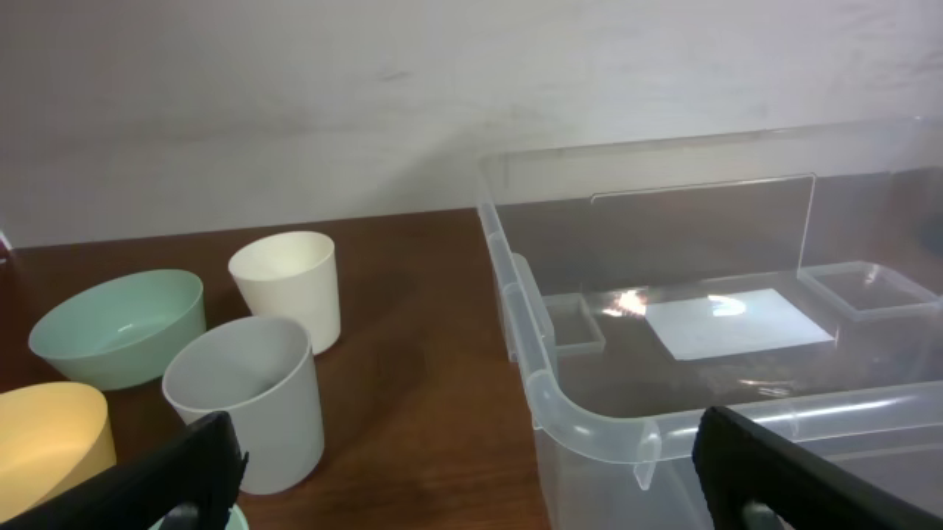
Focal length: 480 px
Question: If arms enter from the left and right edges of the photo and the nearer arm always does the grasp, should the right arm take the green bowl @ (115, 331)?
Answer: no

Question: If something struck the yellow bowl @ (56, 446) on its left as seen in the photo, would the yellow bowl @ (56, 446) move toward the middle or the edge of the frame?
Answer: the middle

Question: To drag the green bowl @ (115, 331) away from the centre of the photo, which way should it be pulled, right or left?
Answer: left

